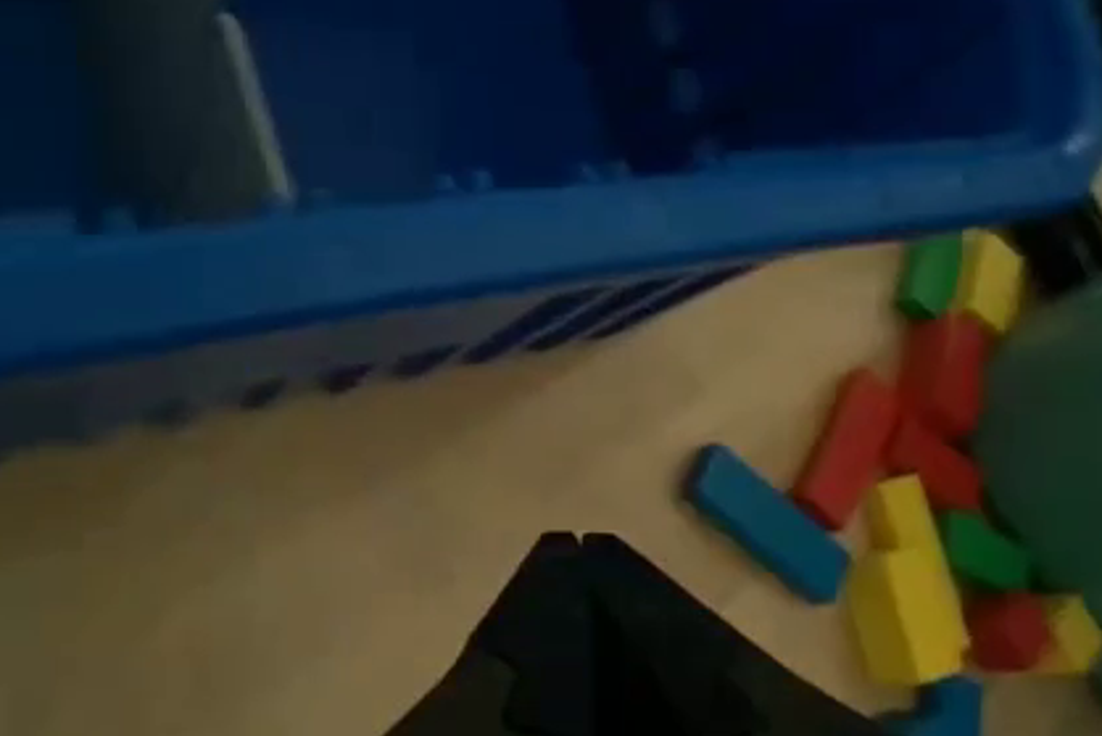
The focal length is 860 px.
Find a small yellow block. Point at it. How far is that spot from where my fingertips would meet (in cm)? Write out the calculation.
Where the fingertips would meet: at (583, 572), depth ≈ 11.0 cm
Small yellow block: at (905, 610), depth ≈ 37.3 cm
Ahead = object depth - fingertip depth = 37.3 - 11.0 = 26.3 cm
Right of the fingertips ≈ 16.6 cm
Down from the fingertips ≈ 6.3 cm
Straight-line distance = √(ahead² + right² + down²) = √(26.3² + 16.6² + 6.3²) = 31.7 cm
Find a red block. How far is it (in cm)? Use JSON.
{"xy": [842, 470], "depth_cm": 38.3}
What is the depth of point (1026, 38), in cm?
22.8
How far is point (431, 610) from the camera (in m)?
0.301
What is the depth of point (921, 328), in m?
0.435
